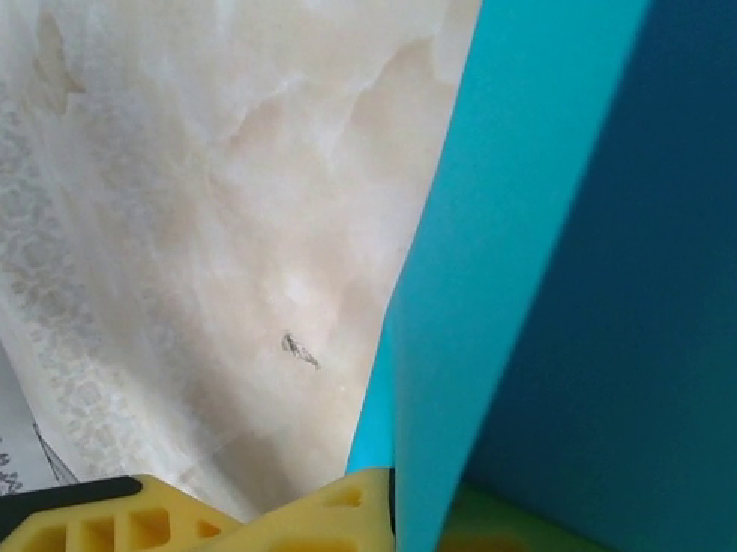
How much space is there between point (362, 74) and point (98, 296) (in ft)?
0.656

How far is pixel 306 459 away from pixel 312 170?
7.7cm

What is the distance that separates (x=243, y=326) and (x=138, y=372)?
11.5 cm

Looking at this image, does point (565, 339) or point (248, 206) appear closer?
point (565, 339)

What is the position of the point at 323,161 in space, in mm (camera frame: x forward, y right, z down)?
(98, -7, -19)

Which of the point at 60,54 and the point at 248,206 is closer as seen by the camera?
the point at 248,206

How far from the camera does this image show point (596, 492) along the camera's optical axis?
0.242ft

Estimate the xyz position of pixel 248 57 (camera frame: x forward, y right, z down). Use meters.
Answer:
(0.104, -0.021, -0.038)

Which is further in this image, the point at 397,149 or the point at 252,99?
the point at 252,99

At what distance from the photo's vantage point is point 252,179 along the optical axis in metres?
0.117

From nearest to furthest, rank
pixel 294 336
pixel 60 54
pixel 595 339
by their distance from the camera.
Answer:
pixel 595 339 → pixel 294 336 → pixel 60 54

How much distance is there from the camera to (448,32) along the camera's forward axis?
0.230 feet

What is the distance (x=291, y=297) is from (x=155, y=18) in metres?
0.065

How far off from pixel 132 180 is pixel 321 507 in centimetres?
12.3

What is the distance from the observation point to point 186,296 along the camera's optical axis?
0.168 meters

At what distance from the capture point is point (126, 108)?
153 millimetres

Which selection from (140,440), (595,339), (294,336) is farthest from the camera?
(140,440)

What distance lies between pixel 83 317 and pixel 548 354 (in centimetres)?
26.2

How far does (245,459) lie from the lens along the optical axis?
7.06 inches

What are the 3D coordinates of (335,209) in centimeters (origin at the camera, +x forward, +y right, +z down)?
(10.0, -0.5, -1.1)

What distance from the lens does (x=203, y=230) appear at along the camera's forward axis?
5.65 inches

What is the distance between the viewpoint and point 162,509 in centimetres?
15.6

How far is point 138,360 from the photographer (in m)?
0.232
